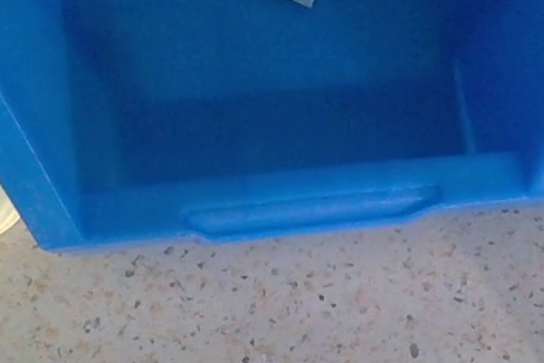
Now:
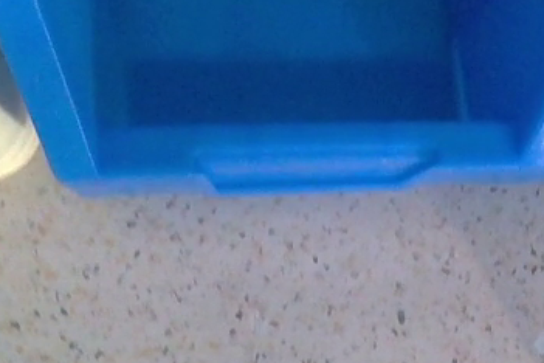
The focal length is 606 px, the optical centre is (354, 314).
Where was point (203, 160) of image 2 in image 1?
[193, 216]
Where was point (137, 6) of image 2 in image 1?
[121, 49]
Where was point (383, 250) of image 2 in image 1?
[392, 283]
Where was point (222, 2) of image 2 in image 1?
[209, 36]
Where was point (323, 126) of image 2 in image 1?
[316, 171]
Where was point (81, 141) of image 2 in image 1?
[62, 211]
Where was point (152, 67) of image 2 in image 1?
[141, 110]
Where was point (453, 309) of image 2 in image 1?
[468, 339]
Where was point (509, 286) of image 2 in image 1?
[526, 311]
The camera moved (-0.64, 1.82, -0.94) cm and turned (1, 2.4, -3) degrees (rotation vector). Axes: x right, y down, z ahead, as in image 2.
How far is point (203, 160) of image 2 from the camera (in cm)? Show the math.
Match in image 1: (193, 216)
Lens distortion: small
With the camera's turn undone = (193, 216) rotated by (-1, -2.4, 3) degrees = (171, 217)
Shift in y = 217 − 160 = 57 px
Pixels from centre = 217 − 314 = -97 px
Depth = (focal length × move down − pixels from centre × move ahead) ÷ shift = (606 × 1.82 − (-97) × (-0.94)) ÷ 57 = (1102.92 − 91.18) ÷ 57 = 1011.74 ÷ 57 = 17.7 cm
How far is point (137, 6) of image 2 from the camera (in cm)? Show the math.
Match in image 1: (121, 49)
Lens distortion: small
With the camera's turn undone = (121, 49) rotated by (-1, -2.4, 3) degrees = (107, 45)
Shift in y = 45 − 6 = 39 px
Pixels from centre = 45 − 314 = -269 px
Depth = (focal length × move down − pixels from centre × move ahead) ÷ shift = (606 × 1.82 − (-269) × (-0.94)) ÷ 39 = (1102.92 − 252.86) ÷ 39 = 850.06 ÷ 39 = 21.8 cm
